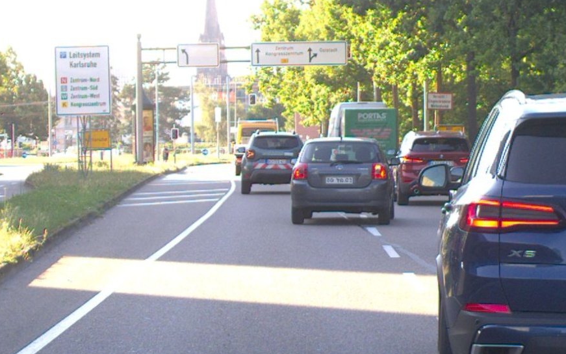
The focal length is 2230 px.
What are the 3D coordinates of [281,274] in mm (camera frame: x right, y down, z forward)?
(-20, 1056, 24403)

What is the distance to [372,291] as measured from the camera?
71.1 feet

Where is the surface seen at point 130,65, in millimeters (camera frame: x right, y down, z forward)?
(-4368, -3169, 63870)

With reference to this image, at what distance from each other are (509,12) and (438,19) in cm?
1195

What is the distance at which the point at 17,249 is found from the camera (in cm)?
2451

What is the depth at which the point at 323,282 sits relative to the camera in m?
23.1

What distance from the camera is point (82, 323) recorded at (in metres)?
17.8

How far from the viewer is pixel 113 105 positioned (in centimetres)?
6423

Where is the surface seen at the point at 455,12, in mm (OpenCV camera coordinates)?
(5309, -5028, 68651)

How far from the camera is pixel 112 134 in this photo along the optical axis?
75263 mm

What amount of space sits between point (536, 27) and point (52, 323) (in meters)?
44.7

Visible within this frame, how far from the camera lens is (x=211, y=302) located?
20218 millimetres

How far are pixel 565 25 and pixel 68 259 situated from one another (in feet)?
123

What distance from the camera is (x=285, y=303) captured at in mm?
20272

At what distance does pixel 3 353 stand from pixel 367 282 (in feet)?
26.9

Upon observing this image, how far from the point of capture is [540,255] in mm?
10721
